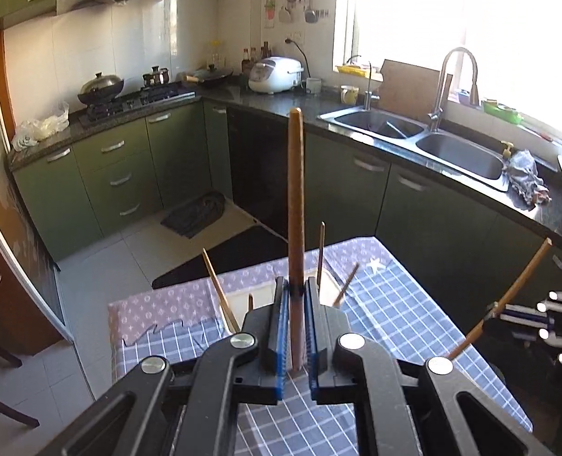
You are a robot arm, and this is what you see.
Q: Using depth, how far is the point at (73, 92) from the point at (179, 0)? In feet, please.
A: 3.4 feet
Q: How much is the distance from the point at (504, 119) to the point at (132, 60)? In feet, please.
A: 7.6 feet
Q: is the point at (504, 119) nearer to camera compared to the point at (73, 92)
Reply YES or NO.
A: YES
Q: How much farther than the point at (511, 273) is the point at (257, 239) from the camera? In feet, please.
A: 3.4 feet
